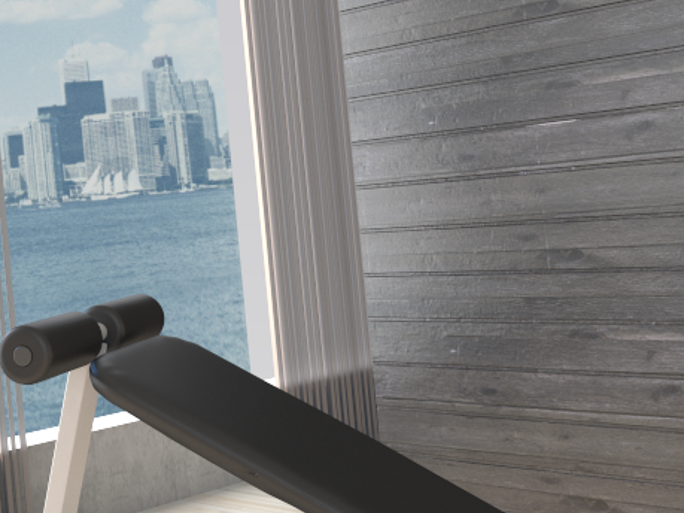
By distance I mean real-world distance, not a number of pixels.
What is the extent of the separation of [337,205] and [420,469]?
242 cm

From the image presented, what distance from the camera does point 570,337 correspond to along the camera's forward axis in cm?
335

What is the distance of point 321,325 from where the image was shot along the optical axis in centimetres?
437

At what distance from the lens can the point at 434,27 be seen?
11.6ft

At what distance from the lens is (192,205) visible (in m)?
33.0

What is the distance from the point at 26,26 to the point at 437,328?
29.8 m

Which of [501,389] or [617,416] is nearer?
[617,416]

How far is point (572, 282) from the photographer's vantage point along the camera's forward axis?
3324mm

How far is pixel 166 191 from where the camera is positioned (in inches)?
1293

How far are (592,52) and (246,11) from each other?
1329mm

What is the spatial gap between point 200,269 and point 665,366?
99.4 feet

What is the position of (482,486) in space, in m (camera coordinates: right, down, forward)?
(0.37, 0.61, 3.60)

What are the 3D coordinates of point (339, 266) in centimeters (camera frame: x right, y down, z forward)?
(-1, 3, 440)

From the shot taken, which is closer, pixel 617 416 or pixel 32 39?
pixel 617 416

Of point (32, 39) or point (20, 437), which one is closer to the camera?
point (20, 437)

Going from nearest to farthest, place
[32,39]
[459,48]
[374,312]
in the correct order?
[459,48] → [374,312] → [32,39]

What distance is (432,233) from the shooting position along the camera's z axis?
3.62 meters

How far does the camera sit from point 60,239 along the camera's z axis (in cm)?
3220

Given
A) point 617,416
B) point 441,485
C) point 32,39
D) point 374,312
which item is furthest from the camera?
point 32,39

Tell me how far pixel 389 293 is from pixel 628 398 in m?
0.78

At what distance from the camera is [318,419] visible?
203 centimetres

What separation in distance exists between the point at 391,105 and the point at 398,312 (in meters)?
0.58

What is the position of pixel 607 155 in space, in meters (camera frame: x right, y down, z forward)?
(0.64, -0.24, 3.21)
